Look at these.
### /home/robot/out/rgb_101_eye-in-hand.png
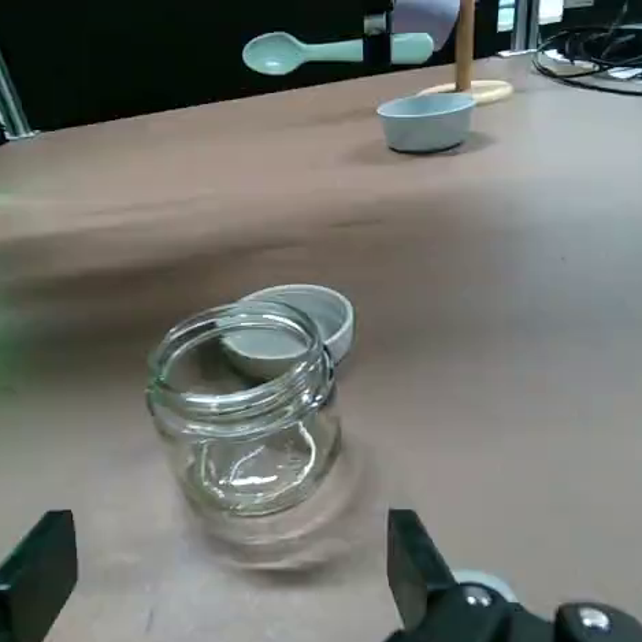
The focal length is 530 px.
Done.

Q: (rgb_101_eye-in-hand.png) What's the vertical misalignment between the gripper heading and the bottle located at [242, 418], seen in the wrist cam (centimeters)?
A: up by 1.2
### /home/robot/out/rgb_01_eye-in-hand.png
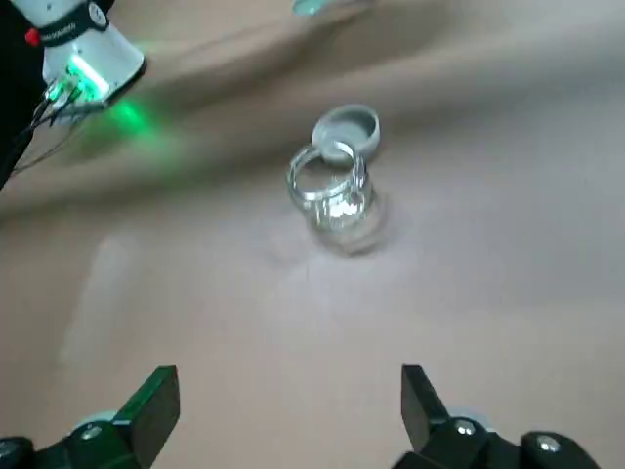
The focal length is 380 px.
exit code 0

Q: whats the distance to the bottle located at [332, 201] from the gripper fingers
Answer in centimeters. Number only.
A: 24.7
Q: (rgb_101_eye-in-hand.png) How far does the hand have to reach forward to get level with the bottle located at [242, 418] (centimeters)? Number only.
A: 6.3
